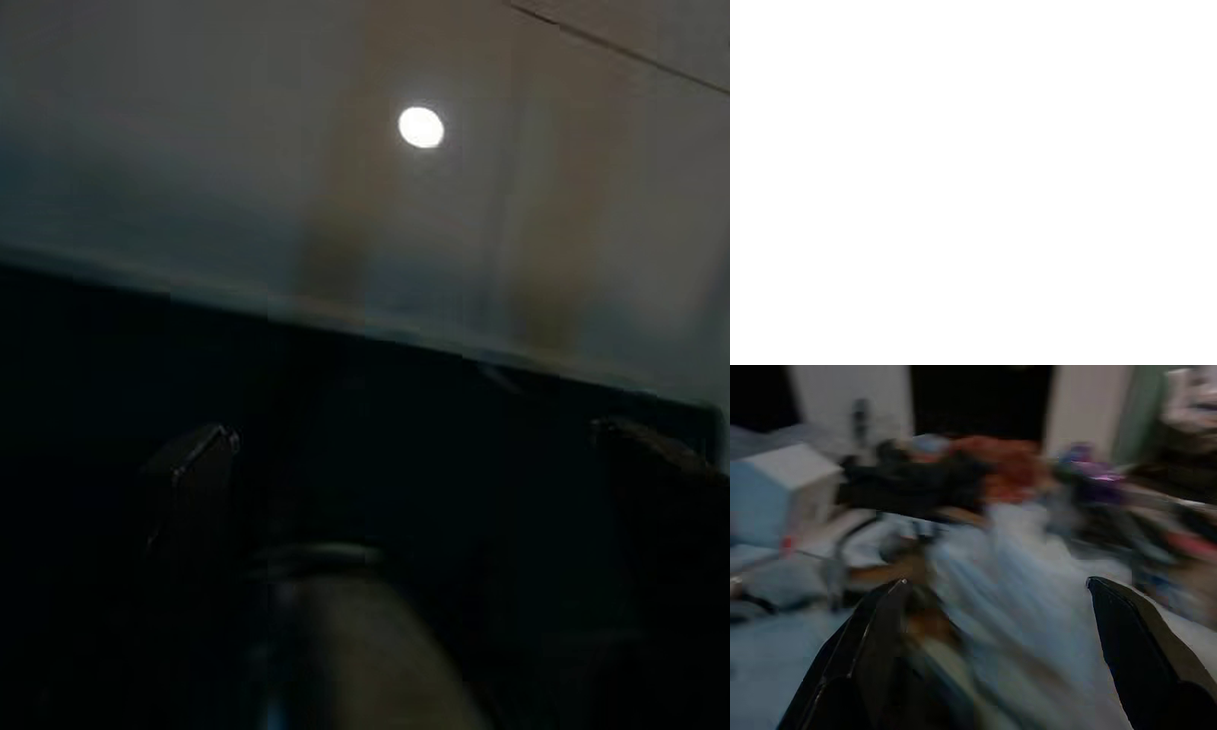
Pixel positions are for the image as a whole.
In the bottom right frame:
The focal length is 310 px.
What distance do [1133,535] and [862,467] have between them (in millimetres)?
327

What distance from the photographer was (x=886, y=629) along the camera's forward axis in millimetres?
87

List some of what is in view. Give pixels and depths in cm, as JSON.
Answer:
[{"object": "white box", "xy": [791, 467], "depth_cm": 27.9}]

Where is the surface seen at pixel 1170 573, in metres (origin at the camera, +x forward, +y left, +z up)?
(0.279, -0.179, -0.027)

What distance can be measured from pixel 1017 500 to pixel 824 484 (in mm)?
251

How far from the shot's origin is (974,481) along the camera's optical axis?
398mm

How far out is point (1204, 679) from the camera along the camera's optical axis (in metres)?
0.065

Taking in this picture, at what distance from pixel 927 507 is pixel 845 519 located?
0.096 metres

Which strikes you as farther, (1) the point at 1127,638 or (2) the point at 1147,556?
(2) the point at 1147,556

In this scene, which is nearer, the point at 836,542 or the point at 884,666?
the point at 884,666

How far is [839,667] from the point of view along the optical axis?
6.6cm

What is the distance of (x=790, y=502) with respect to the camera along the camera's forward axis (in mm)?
276

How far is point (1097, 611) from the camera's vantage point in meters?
0.102

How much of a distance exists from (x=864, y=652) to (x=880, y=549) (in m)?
0.244

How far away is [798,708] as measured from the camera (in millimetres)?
61

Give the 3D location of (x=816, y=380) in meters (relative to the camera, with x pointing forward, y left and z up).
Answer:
(0.820, 0.421, 0.435)

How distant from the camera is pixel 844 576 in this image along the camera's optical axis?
221 millimetres

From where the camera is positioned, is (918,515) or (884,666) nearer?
(884,666)
